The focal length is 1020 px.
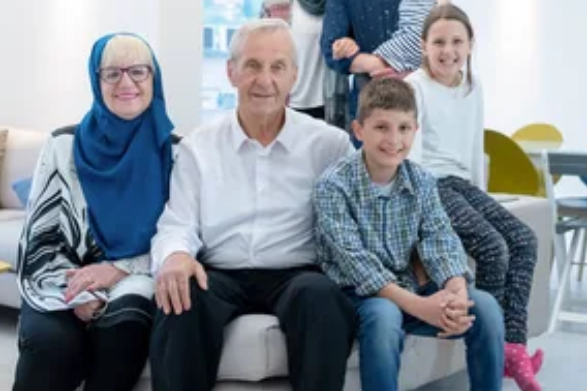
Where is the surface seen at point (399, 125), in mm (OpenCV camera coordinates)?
(267, -176, 2550)

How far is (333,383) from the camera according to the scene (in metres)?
2.37

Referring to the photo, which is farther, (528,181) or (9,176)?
(9,176)

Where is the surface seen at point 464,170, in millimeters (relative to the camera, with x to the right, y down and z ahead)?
(537, -78, 3200)

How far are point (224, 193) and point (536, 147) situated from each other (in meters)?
2.39

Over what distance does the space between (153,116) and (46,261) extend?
48 cm

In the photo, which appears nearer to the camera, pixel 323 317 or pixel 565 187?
pixel 323 317

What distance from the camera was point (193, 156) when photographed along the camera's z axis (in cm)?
269

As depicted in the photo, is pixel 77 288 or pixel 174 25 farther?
pixel 174 25

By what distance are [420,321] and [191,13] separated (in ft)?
9.55

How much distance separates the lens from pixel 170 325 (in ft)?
7.86

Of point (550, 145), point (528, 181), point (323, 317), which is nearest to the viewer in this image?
point (323, 317)

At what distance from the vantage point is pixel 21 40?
217 inches

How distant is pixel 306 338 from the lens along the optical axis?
238 cm

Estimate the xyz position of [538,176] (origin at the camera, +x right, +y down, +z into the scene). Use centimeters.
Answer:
(98, -7, 406)

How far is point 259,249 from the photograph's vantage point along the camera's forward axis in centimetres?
265

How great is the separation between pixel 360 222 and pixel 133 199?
2.00ft

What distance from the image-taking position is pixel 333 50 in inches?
133

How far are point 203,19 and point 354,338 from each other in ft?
10.3

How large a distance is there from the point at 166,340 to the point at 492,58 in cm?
510

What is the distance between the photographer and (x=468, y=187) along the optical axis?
3.18m

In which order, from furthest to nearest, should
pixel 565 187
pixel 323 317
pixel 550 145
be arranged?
pixel 565 187 → pixel 550 145 → pixel 323 317

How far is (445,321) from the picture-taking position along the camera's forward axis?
2.50m
